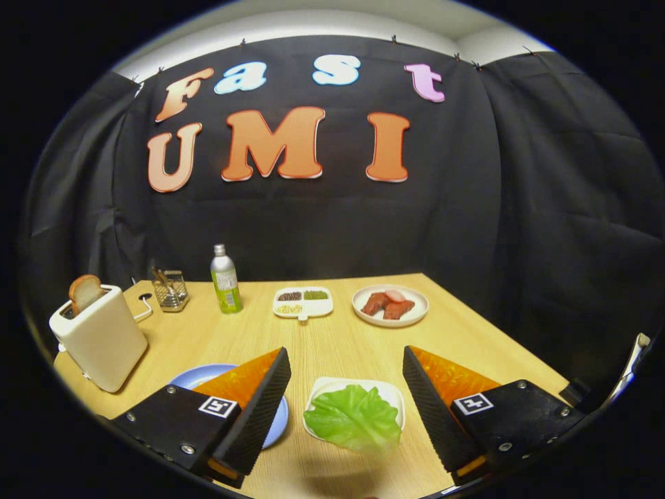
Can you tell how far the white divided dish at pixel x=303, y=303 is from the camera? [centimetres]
I'd estimate 57.7 cm.
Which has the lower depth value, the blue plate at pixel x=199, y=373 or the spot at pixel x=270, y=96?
The blue plate at pixel x=199, y=373 is the nearer one.
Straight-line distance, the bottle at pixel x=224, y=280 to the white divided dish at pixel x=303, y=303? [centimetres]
Best guess: 21.3 cm.
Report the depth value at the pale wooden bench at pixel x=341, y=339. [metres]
The camera is 0.436 m from the pale wooden bench at pixel x=341, y=339.
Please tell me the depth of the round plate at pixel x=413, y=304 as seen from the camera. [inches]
Roughly 21.2 in.
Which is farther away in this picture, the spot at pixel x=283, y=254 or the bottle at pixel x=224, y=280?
The spot at pixel x=283, y=254 is further.
